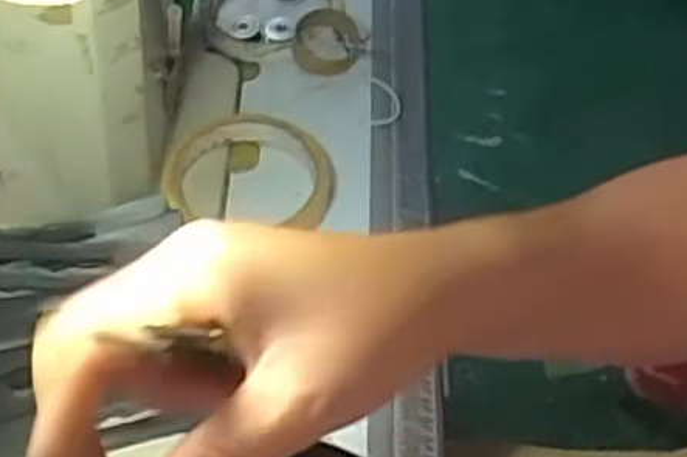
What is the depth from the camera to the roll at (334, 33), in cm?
58.3
